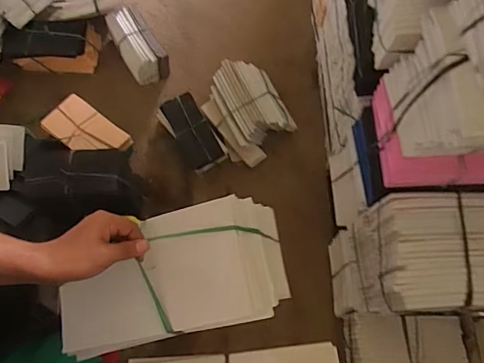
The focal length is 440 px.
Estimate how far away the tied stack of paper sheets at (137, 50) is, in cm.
165.9
